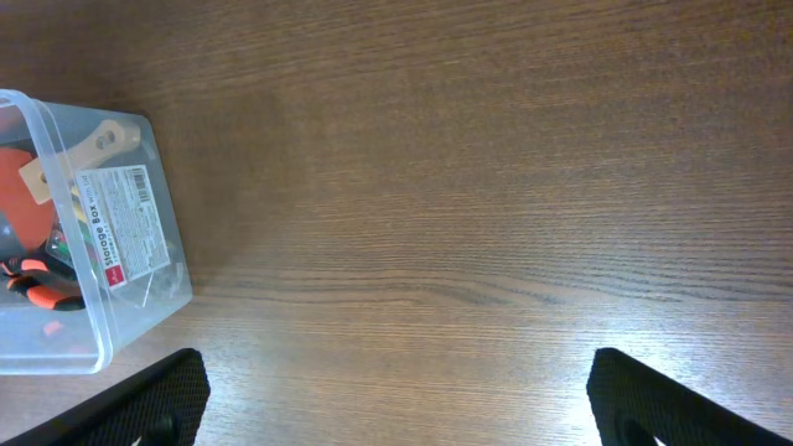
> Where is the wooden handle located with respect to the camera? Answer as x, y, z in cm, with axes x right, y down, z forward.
-20.2, -6.1, 28.9
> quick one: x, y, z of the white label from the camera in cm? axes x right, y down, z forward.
-19.5, -1.8, 28.1
